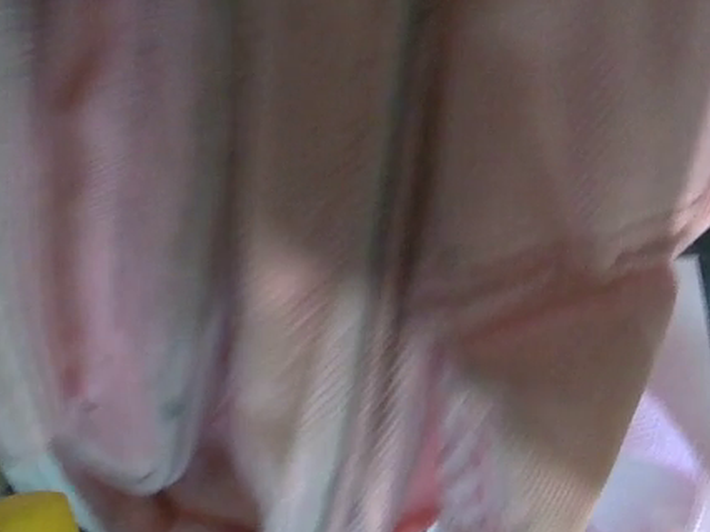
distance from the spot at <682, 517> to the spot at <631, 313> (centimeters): 8.0
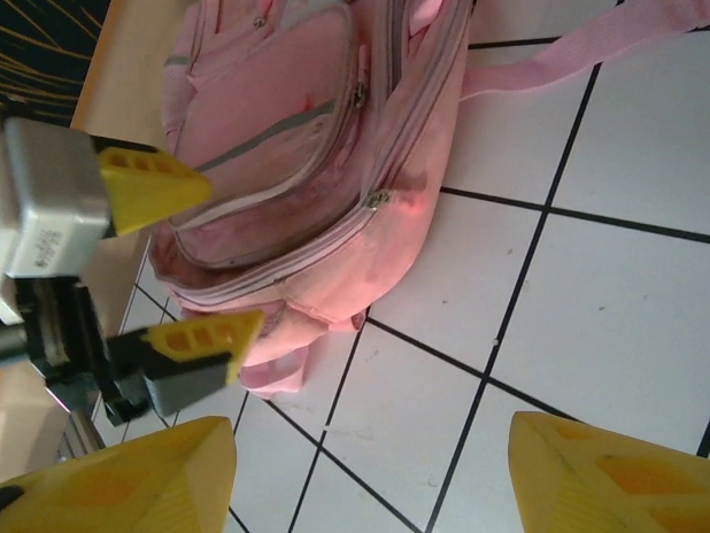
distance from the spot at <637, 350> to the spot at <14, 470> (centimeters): 80.9
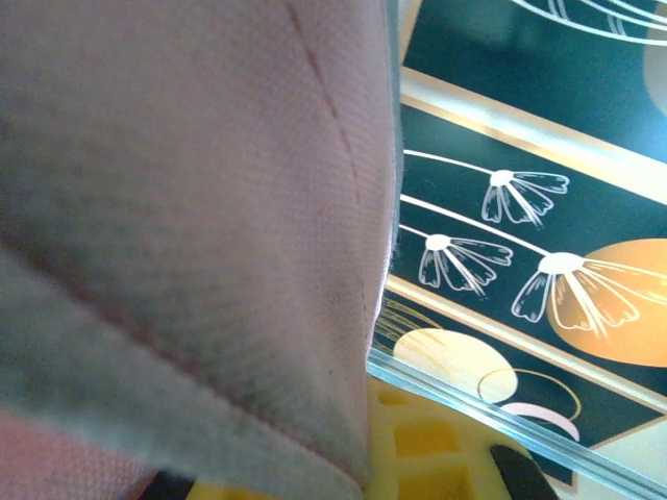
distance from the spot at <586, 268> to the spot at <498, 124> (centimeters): 24.6
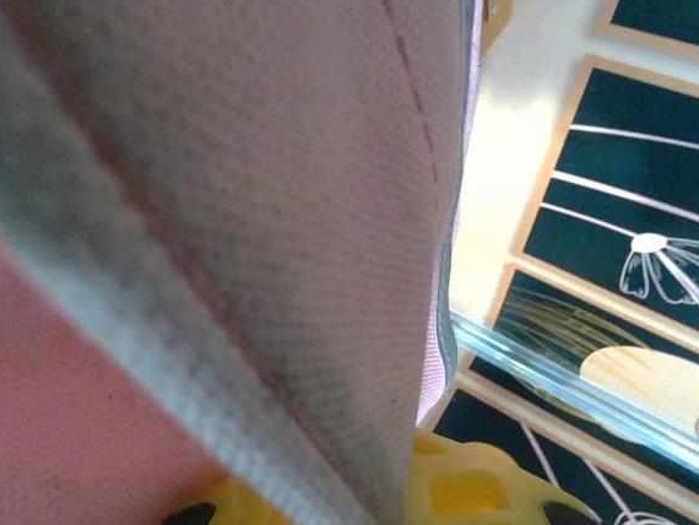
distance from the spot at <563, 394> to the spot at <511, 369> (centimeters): 9.9
